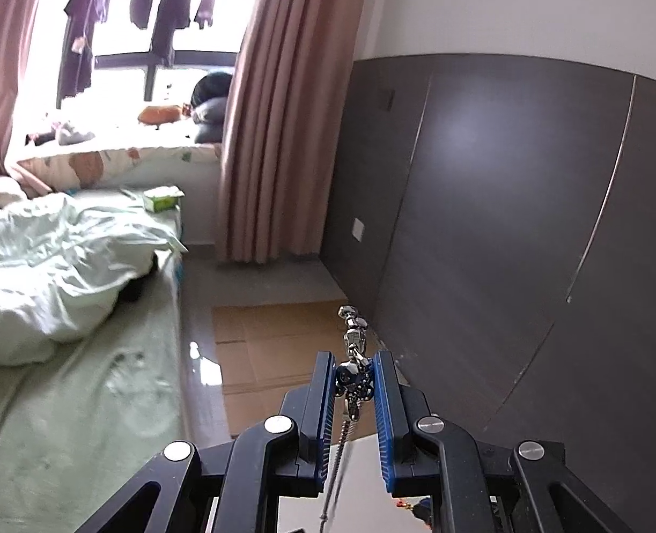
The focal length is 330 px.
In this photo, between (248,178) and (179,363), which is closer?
(179,363)

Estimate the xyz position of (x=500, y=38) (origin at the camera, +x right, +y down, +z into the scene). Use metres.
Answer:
(0.495, -0.688, 0.707)

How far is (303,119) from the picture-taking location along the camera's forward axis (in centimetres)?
152.3

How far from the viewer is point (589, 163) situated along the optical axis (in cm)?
53.3

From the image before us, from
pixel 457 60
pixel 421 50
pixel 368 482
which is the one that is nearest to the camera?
pixel 368 482

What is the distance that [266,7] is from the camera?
1.144 meters

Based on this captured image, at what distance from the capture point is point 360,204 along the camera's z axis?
1.517 meters

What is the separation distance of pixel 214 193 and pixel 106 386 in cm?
132.6

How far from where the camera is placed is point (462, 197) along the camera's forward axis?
3.040 ft

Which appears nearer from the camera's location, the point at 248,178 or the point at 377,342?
the point at 377,342

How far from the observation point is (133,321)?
64.1cm

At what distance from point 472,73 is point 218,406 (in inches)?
53.03

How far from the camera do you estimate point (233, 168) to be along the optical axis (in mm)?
1513

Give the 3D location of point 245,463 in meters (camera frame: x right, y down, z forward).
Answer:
(-0.018, 0.041, 0.059)

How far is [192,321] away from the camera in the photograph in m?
1.334

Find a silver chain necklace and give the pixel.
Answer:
(353,332)

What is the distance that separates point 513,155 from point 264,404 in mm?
1075

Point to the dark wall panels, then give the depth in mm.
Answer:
(537,225), 684 mm

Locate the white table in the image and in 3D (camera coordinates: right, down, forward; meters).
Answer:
(376,504), at (0.064, 0.342, 0.383)

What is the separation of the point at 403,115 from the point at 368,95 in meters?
0.332
